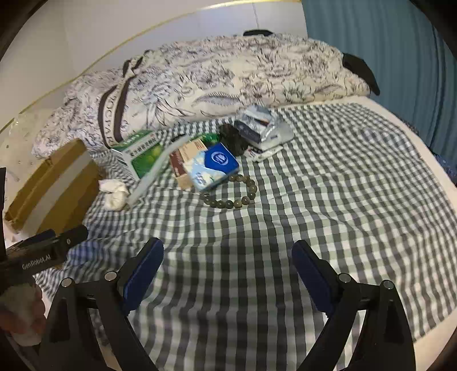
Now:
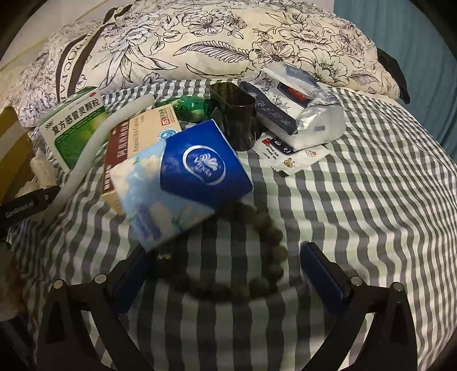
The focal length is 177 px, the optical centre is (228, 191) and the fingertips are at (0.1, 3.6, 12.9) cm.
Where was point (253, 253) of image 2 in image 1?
[243, 191]
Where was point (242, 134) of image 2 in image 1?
[236, 148]
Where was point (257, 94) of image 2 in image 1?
[243, 126]
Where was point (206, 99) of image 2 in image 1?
[217, 134]
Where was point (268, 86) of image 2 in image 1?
[249, 120]
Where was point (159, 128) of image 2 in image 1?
[197, 150]
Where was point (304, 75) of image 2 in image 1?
[265, 110]
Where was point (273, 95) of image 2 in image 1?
[252, 125]
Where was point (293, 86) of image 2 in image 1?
[260, 118]
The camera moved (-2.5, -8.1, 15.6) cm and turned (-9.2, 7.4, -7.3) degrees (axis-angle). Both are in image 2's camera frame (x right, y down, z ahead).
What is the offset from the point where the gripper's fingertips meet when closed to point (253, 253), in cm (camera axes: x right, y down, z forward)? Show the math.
In image 1: (243, 191)
Lens distortion: small
Corrected for the turn = (243, 191) rotated by (9.2, -7.4, 7.3) degrees = (222, 163)
Parallax in y = 163 - 253 = -90 px
Pixels from centre = 163 - 191 = -28 px
Depth = (focal length * move down - pixels from centre * move ahead) / parallax = (177 * (-8.1) - (-28) * 15.6) / (-90) = (-1433.7 - (-436.8)) / (-90) = -996.9 / (-90) = 11.1 cm
Right of the camera ~ 1.6 cm
Down from the camera ~ 4.1 cm
From the fingertips = (right, down, depth) - fingertips = (1.6, 4.1, 11.1) - (0.1, 3.6, 12.9) = (1.5, 0.5, -1.8) cm
Would closing now pinch that exact spot? yes
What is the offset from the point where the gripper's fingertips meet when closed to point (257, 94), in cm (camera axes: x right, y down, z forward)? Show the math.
In image 1: (243, 126)
Lens distortion: too large to triangulate
Depth ~ 18.1 cm
Right of the camera ~ 3.4 cm
Down from the camera ~ -11.3 cm
From the fingertips = (right, down, depth) - fingertips = (3.4, -11.3, 18.1) - (0.1, 3.6, 12.9) = (3.3, -14.9, 5.2) cm
Would closing now pinch that exact spot? no
